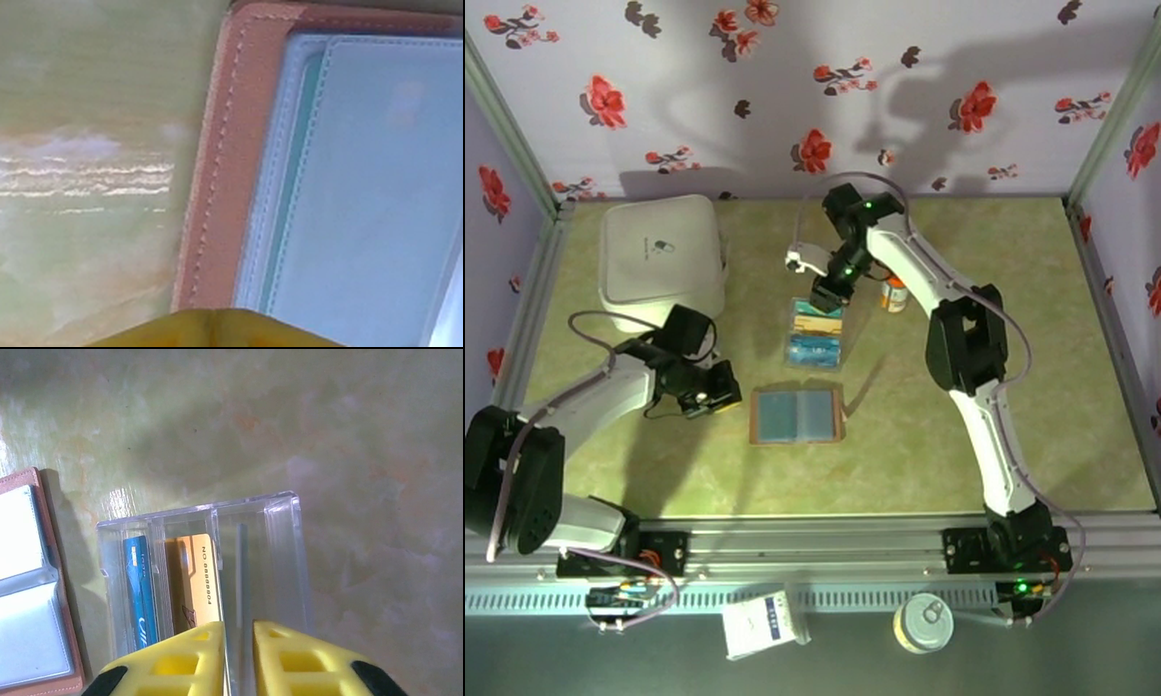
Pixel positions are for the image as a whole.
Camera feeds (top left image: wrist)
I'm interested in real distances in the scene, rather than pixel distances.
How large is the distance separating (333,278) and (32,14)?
0.297 feet

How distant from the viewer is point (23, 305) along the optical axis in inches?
5.40

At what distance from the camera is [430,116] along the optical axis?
0.15 m

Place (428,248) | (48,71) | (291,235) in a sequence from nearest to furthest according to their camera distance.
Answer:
(48,71) < (291,235) < (428,248)

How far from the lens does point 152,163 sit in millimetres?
137

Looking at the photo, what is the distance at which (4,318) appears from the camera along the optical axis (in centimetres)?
13.6

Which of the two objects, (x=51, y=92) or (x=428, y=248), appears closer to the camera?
(x=51, y=92)

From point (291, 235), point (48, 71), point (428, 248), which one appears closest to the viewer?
point (48, 71)

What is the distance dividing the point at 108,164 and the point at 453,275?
10.2cm

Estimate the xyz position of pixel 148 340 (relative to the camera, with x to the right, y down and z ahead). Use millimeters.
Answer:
(-10, 19, 83)

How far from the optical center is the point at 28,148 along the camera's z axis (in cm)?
12.2

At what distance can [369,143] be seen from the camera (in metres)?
0.15

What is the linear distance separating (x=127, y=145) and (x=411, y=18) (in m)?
0.07

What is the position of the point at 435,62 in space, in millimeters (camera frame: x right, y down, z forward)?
(44, -24, 148)

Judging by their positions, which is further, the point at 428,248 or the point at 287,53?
the point at 428,248

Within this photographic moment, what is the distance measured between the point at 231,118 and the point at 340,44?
0.085ft

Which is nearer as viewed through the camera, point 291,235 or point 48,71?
point 48,71

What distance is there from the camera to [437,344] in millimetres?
197

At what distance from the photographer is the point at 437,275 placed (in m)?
0.18

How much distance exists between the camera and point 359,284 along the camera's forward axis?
167 millimetres

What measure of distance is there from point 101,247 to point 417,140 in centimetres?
7.3

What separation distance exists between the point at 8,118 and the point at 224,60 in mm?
41

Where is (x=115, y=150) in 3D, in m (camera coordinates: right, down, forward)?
(-0.022, -0.005, 0.131)
